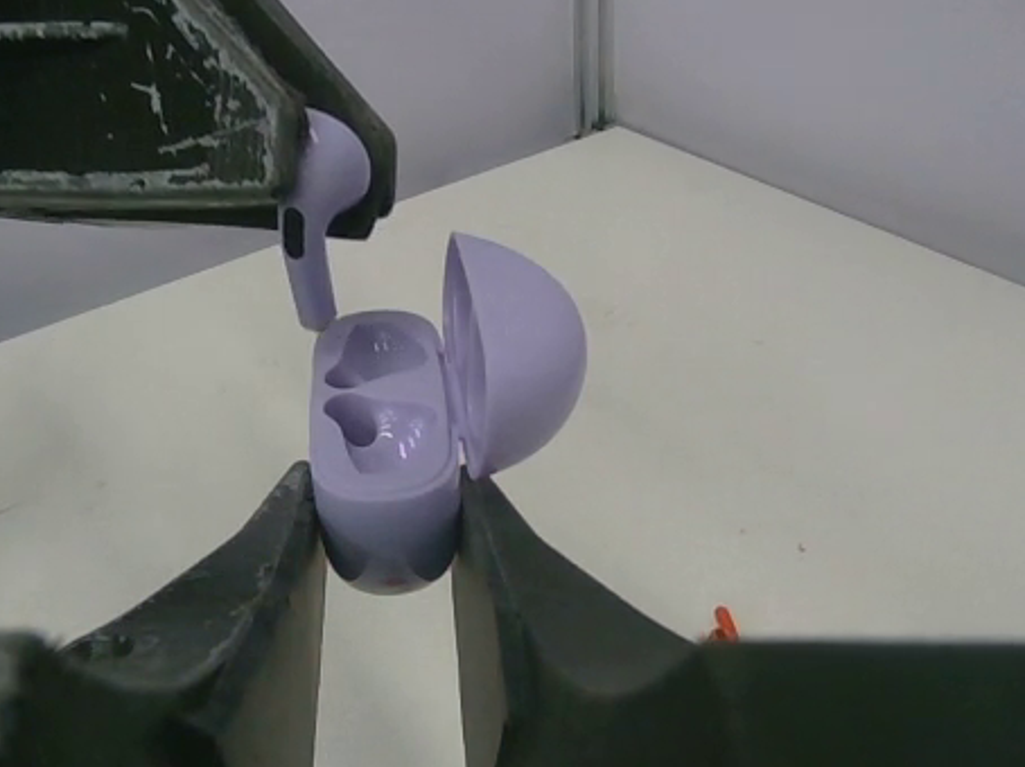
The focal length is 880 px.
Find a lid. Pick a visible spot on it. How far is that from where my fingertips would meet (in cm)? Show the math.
Where the fingertips would meet: at (392, 484), depth ≈ 14.9 cm
Lid: at (515, 341), depth ≈ 11.3 cm
Ahead = object depth - fingertip depth = 11.3 - 14.9 = -3.6 cm
Right of the fingertips ≈ 1.6 cm
Down from the fingertips ≈ -2.3 cm
Distance = √(ahead² + right² + down²) = √((-3.6)² + 1.6² + (-2.3)²) = 4.6 cm
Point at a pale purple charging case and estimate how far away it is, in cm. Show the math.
Position in the image: (414, 402)
Edges: (324, 524), (534, 265)
Apparent size = √((534 - 324)² + (524 - 265)²) = 333 px
Actual size ≈ 4.6 cm
Distance = focal length · actual size / apparent size = 880 · 4.6 / 333 = 12.2 cm
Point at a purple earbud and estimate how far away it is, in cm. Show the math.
Position in the image: (335, 172)
Edges: (296, 309), (342, 125)
Apparent size = √((342 - 296)² + (309 - 125)²) = 190 px
Actual size ≈ 2.7 cm
Distance = focal length · actual size / apparent size = 880 · 2.7 / 190 = 12.5 cm
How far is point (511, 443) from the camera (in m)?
0.115
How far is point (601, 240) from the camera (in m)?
0.694
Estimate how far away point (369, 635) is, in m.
0.415
